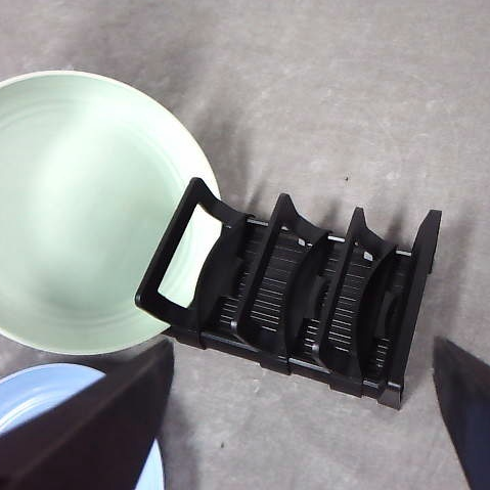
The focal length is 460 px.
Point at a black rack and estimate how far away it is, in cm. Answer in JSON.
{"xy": [293, 298], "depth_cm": 34.2}
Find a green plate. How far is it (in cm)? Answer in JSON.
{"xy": [82, 165], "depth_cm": 34.7}
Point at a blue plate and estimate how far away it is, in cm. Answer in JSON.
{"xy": [30, 392], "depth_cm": 36.7}
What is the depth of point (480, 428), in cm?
9.5
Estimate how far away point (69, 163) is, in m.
0.340
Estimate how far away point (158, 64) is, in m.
0.514
